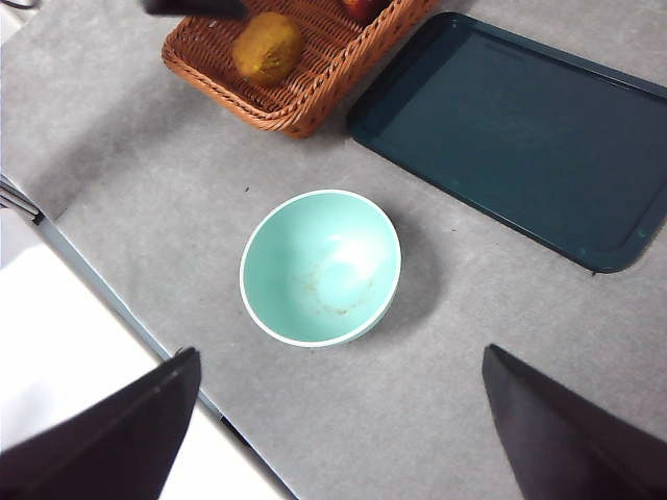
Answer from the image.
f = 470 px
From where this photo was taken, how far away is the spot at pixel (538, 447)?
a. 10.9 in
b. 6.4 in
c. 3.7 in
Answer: c
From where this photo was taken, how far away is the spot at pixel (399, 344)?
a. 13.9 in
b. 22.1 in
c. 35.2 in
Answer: a
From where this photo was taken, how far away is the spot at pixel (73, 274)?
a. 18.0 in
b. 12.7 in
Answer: a
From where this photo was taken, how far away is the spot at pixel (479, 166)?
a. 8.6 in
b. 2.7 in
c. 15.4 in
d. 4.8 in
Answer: c
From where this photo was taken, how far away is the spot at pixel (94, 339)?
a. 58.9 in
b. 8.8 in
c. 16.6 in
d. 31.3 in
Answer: c
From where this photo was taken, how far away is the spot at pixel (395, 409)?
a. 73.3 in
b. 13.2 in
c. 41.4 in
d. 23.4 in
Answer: b
